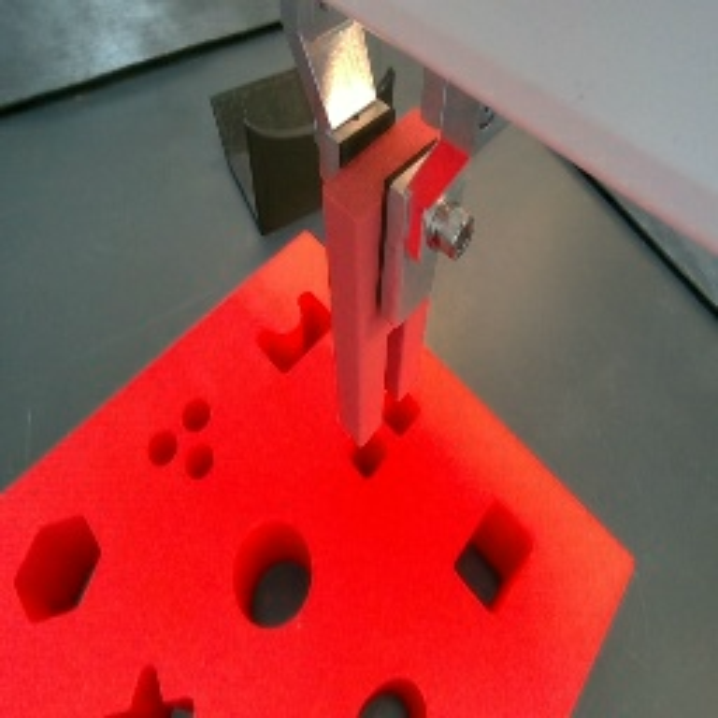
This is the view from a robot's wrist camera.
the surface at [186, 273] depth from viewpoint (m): 0.338
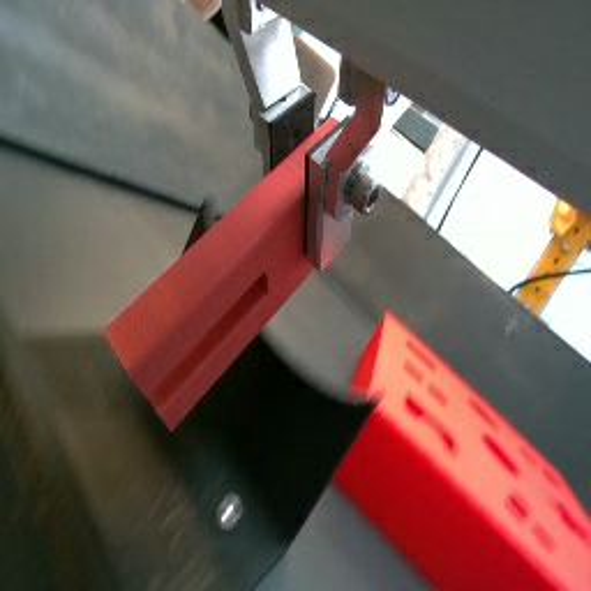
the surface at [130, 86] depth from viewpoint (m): 0.360
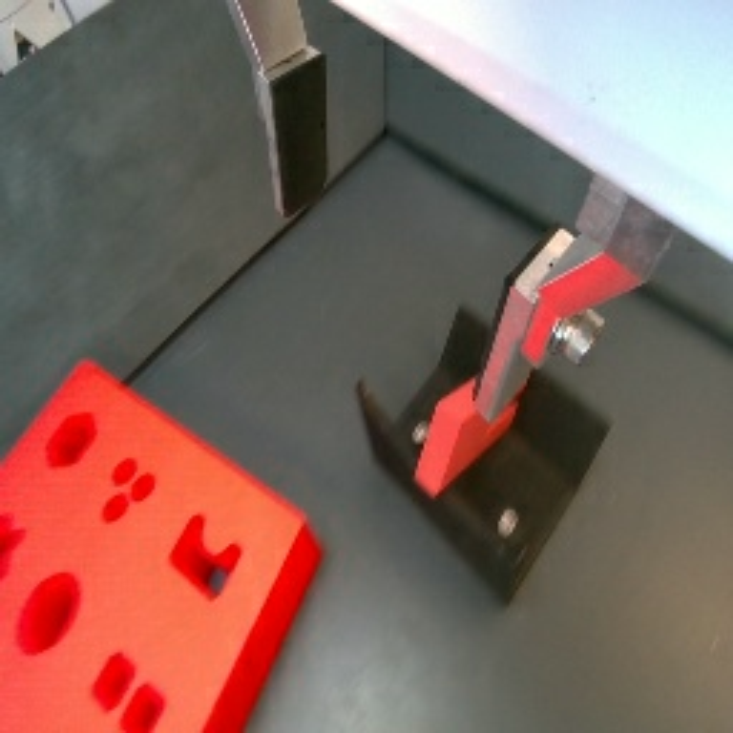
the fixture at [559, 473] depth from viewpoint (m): 0.303
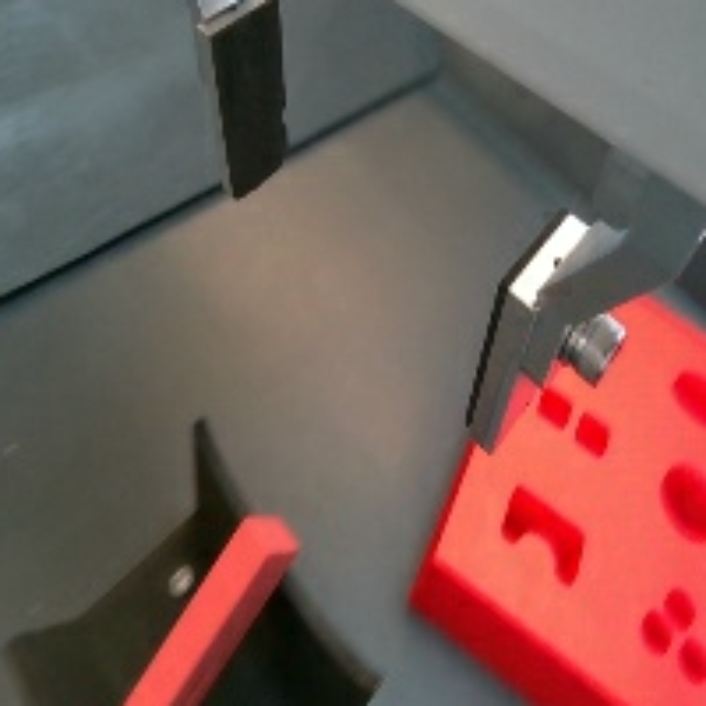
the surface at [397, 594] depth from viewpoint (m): 0.314
